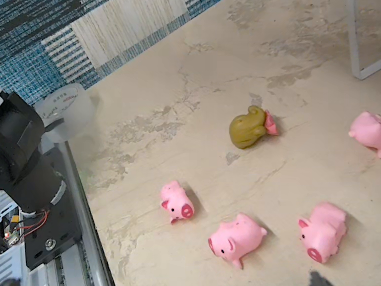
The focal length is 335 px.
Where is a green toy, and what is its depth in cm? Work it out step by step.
Pixel: (250, 132)
Edge pixels: (229, 135), (272, 116)
Apparent span = sqrt((272 - 229)^2 + (135 - 116)^2) = 47 px
Real span ≈ 5.1 cm
Depth = focal length * real span / apparent span = 335 * 5.1 / 47 = 36.4 cm
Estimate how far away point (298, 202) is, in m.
0.321
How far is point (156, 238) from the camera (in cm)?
35.7
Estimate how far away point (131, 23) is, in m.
0.755
